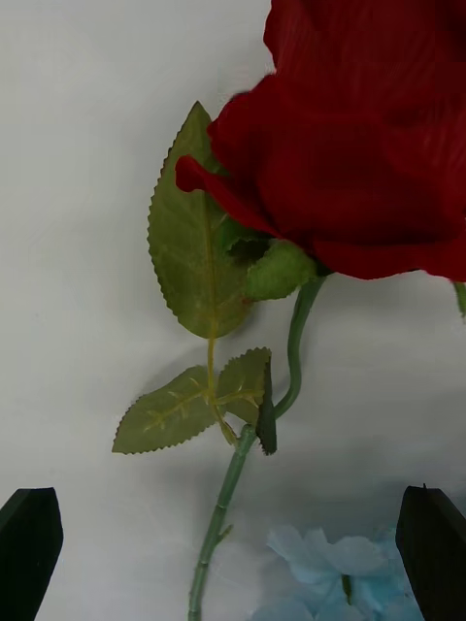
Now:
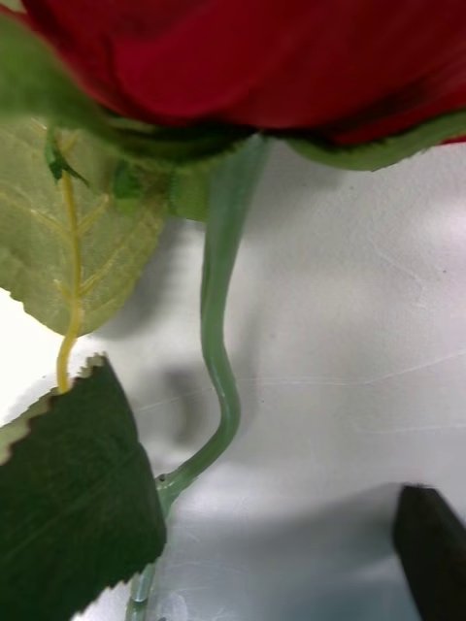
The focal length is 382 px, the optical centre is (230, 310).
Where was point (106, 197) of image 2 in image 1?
[231, 258]
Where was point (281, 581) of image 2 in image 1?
[310, 500]
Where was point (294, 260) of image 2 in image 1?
[334, 296]
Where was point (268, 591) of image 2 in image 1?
[302, 507]
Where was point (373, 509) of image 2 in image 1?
[372, 450]
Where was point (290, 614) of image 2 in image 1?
[315, 523]
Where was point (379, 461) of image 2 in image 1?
[377, 419]
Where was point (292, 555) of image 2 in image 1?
[319, 481]
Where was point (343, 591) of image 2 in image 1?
[350, 506]
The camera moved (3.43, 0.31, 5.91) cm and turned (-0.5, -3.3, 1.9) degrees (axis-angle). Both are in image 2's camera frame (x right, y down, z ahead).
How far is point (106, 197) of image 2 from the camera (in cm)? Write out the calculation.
In image 1: (231, 258)
Lens distortion: small
Corrected for the turn = (231, 258) rotated by (0.5, 3.3, -1.9) degrees = (251, 254)
Disparity in x = 251 - 106 = 145 px
Pixels from centre = 251 - 230 = 21 px
Depth = (focal length * move right - pixels from centre * move ahead) / disparity = (382 * 3.43 - 21 * 5.91) / 145 = (1310.26 - 124.11) / 145 = 1186.15 / 145 = 8.2 cm
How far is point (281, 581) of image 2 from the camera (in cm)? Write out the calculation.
In image 1: (310, 500)
Lens distortion: too large to triangulate
Depth ~ 11.1 cm
